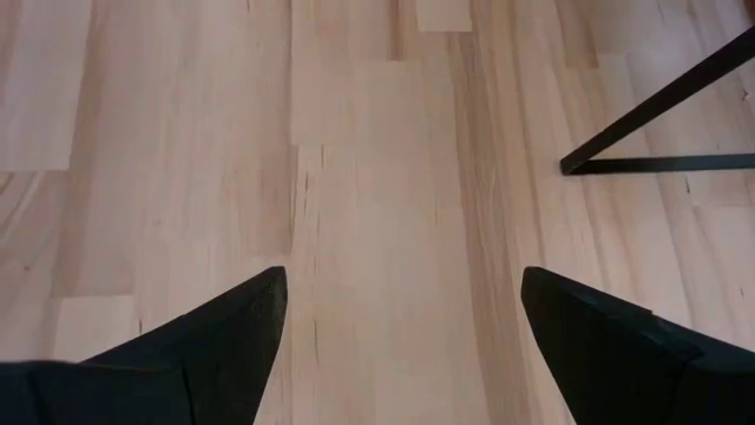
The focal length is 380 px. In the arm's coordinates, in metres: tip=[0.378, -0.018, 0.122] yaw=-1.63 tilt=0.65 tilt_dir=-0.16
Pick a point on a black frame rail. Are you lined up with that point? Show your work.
Black frame rail: pixel (735, 53)
Going straight down, the gripper lands at: (375, 306)
Error right in the picture ≈ 0.128 m
Error up in the picture ≈ 0.088 m
Picture right, in the arm's axes = (cos(yaw), sin(yaw)) = (cos(-1.63), sin(-1.63)) = (-0.059, -0.998)
Picture up, in the arm's axes = (-sin(yaw), cos(yaw)) = (0.998, -0.059)
Move = error right * picture right + error up * picture up = 0.128 * (-0.059, -0.998) + 0.088 * (0.998, -0.059) = (0.080, -0.133) m
Target = tip + move = (0.378, -0.018) + (0.080, -0.133) = (0.458, -0.151) m
Length of the move = sqrt(0.080^2 + (-0.133)^2) = 0.155 m
Lined up (within 0.02 m)? 0.155 >= 0.02, so no
